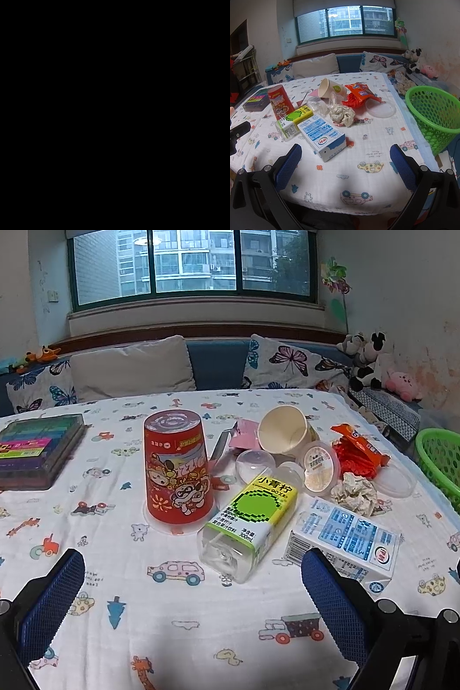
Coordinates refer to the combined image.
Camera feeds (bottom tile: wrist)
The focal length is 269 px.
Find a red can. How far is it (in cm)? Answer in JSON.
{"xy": [178, 473], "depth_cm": 25.5}
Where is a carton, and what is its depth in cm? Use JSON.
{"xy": [344, 543], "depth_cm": 20.6}
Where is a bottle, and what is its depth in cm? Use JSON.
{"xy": [248, 524], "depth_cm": 23.4}
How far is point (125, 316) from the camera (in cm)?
173.4
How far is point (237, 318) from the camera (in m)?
1.775
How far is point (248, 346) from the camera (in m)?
1.261
